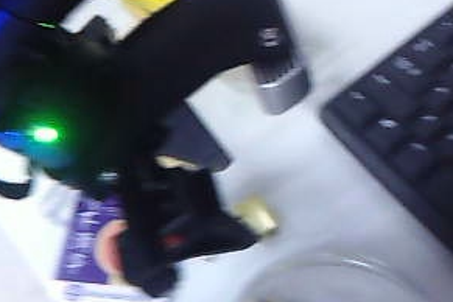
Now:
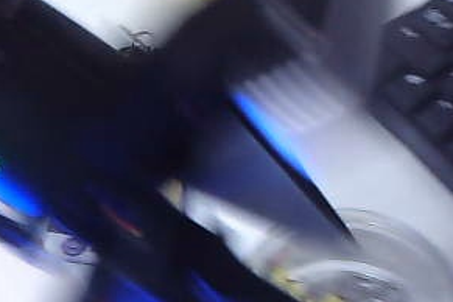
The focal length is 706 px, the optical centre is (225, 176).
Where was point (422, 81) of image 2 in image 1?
[396, 125]
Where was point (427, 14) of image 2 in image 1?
[397, 62]
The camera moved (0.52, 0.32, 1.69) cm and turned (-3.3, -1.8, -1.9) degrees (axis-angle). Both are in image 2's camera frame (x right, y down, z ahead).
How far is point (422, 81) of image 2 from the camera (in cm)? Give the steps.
In image 1: (396, 125)
Lens distortion: small
With the camera's turn undone = (396, 125) rotated by (3.3, 1.8, 1.9) degrees = (423, 89)
Shift in y = 89 - 81 = 8 px, too small to triangulate
Estimated depth: about 39.4 cm
